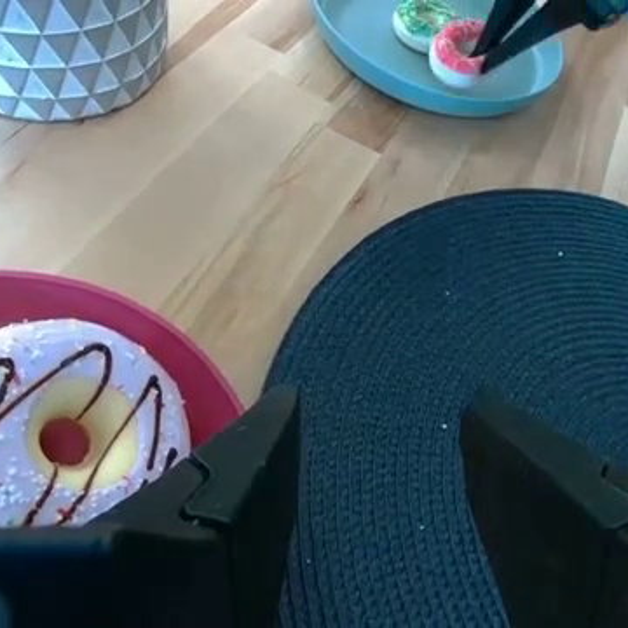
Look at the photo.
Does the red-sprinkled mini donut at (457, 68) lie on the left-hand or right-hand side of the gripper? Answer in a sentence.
To grasp the red-sprinkled mini donut at (457, 68), the jaws have to slide right.
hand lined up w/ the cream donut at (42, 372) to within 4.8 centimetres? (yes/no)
no
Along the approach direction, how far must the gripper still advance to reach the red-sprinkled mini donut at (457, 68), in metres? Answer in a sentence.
The approach-axis offset between the TCP and the red-sprinkled mini donut at (457, 68) is 0.295 metres.
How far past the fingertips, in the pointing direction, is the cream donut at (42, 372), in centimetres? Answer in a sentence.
The approach depth from the fingertips to the cream donut at (42, 372) is about 6.3 centimetres.
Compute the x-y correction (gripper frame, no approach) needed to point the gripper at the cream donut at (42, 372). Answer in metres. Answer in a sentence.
The sideways and vertical offset from the gripper's axis to the cream donut at (42, 372) is 0.103 metres left and 0.020 metres down.
